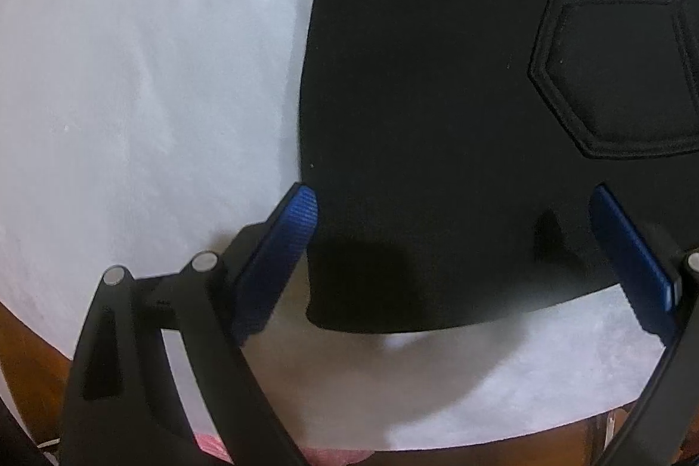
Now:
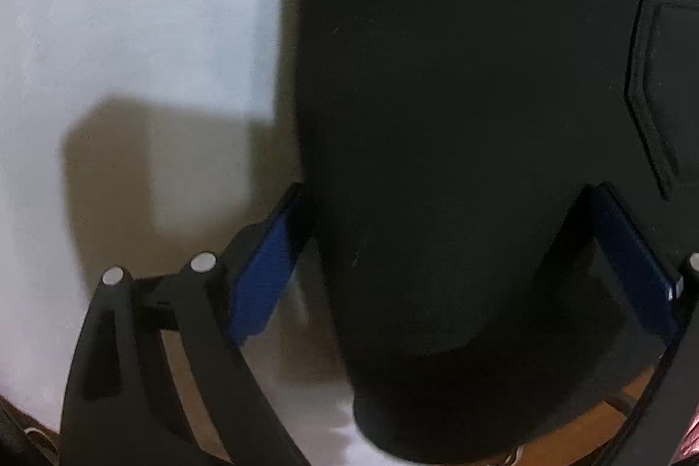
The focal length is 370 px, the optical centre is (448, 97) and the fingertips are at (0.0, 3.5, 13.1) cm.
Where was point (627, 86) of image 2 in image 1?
[529, 68]
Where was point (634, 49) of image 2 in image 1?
[539, 41]
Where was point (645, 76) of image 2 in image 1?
[548, 58]
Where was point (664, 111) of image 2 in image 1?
[574, 84]
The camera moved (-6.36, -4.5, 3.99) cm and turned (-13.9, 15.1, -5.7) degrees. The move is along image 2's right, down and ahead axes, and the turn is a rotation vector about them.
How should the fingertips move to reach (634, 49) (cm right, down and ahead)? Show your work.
Match in image 1: (539, 41)
Lens distortion: too large to triangulate
Depth ~ 14.1 cm
Right of the camera ~ 7.8 cm
Down from the camera ~ -2.0 cm
From the fingertips = (right, down, depth) - fingertips = (7.8, -2.0, 14.1) - (0.0, 3.5, 13.1) = (7.8, -5.5, 1.0) cm
Between the fingers? no
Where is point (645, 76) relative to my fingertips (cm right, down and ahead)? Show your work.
Match in image 1: (548, 58)
Lens distortion: too large to triangulate
Depth ~ 14.1 cm
Right of the camera ~ 8.3 cm
Down from the camera ~ -0.9 cm
From the fingertips = (right, down, depth) - fingertips = (8.3, -0.9, 14.1) - (0.0, 3.5, 13.1) = (8.3, -4.4, 1.0) cm
Between the fingers? no
